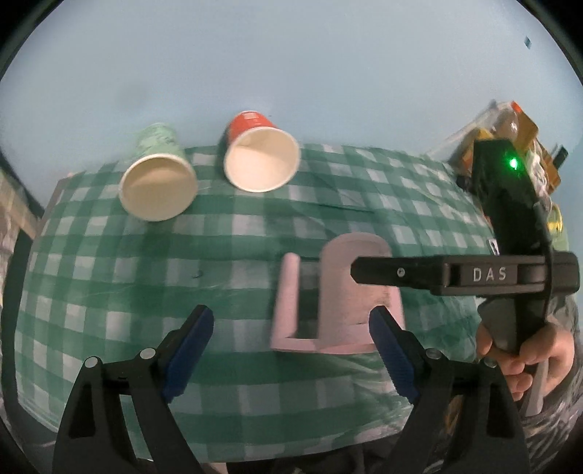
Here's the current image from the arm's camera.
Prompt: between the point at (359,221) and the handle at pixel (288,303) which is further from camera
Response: the point at (359,221)

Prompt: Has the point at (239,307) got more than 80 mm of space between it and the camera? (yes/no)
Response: yes

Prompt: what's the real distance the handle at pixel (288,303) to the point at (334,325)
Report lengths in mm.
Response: 54 mm

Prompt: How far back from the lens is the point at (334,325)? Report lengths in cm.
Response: 15.6 cm

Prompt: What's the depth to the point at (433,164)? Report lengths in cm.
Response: 41.4 cm

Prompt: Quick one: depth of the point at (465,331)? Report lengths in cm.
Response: 22.0 cm

